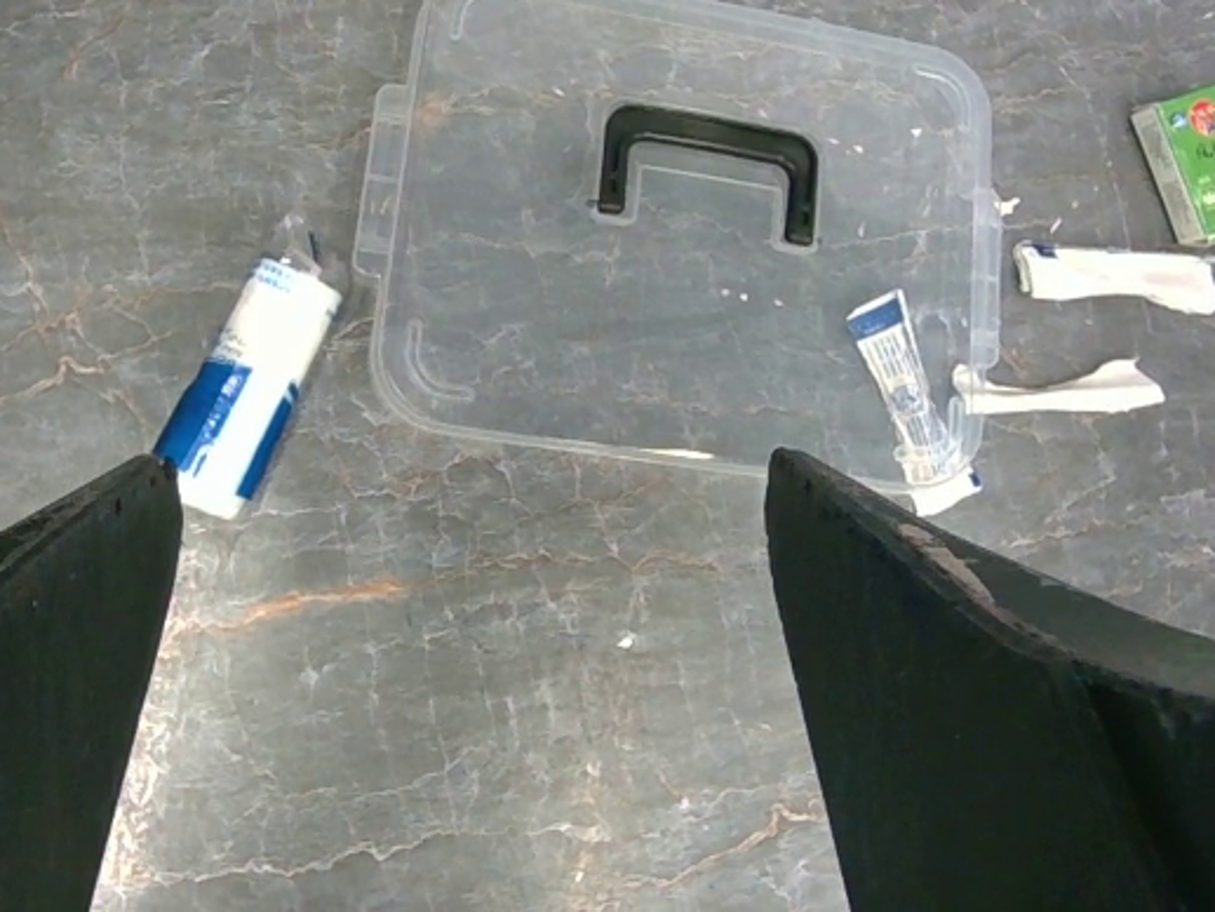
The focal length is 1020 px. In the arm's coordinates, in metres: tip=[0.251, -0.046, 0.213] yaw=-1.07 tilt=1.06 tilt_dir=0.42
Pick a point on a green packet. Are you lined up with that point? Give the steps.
Green packet: pixel (1195, 137)
Spot straight below the gripper: (385, 507)
Error right in the picture ≈ 0.314 m
Error up in the picture ≈ 0.142 m
Picture right, in the arm's axes = (cos(yaw), sin(yaw)) = (cos(-1.07), sin(-1.07)) = (0.480, -0.877)
Picture up, in the arm's axes = (-sin(yaw), cos(yaw)) = (0.877, 0.480)
Move = error right × picture right + error up × picture up = 0.314 × (0.480, -0.877) + 0.142 × (0.877, 0.480) = (0.275, -0.207) m
Target = tip + move = (0.251, -0.046) + (0.275, -0.207) = (0.526, -0.253) m
Distance to move = √(0.275² + (-0.207)²) = 0.344 m
Lined up (within 0.02 m)? 0.344 ≥ 0.02, so no
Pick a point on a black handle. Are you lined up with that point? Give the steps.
Black handle: pixel (642, 123)
Spot straight below the gripper: (385, 507)
Error right in the picture ≈ 0.086 m
Error up in the picture ≈ 0.132 m
Picture right, in the arm's axes = (cos(yaw), sin(yaw)) = (cos(-1.07), sin(-1.07)) = (0.480, -0.877)
Picture up, in the arm's axes = (-sin(yaw), cos(yaw)) = (0.877, 0.480)
Move = error right × picture right + error up × picture up = 0.086 × (0.480, -0.877) + 0.132 × (0.877, 0.480) = (0.157, -0.012) m
Target = tip + move = (0.251, -0.046) + (0.157, -0.012) = (0.408, -0.058) m
Distance to move = √(0.157² + (-0.012)²) = 0.157 m
Lined up (within 0.02 m)? 0.157 ≥ 0.02, so no
